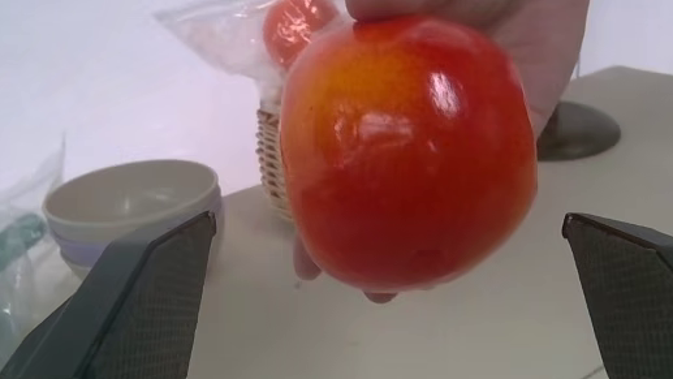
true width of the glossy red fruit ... 5.5cm
